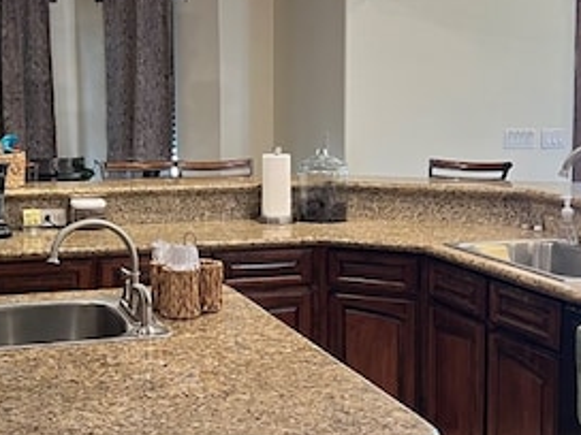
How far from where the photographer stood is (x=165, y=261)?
2.56m

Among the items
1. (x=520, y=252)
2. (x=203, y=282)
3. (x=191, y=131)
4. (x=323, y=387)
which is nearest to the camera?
(x=323, y=387)

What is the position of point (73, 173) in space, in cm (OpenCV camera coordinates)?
(-111, -22, 507)

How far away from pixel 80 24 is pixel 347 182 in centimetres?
342

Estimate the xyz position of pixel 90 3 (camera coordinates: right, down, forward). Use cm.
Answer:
(-143, -154, 708)

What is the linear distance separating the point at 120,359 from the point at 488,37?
4263mm

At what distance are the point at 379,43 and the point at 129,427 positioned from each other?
4200mm

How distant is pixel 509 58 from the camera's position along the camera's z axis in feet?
19.6

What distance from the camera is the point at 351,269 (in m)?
3.98

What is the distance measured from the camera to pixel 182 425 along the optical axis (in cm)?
173

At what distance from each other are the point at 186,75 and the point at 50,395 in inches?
200

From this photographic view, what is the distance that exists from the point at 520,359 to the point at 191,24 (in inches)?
162

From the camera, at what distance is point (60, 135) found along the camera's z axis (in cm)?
717

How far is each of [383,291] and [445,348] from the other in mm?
346

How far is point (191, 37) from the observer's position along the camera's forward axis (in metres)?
6.72

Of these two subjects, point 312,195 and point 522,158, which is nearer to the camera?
point 312,195

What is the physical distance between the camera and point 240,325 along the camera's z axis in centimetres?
246

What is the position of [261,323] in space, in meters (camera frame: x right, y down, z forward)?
(-0.07, 0.26, 2.49)

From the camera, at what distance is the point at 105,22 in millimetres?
6936

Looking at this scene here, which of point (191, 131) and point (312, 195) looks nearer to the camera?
point (312, 195)

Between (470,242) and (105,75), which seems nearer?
(470,242)

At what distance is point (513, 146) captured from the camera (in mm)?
6073

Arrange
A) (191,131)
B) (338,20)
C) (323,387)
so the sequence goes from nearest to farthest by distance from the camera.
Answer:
(323,387) < (338,20) < (191,131)
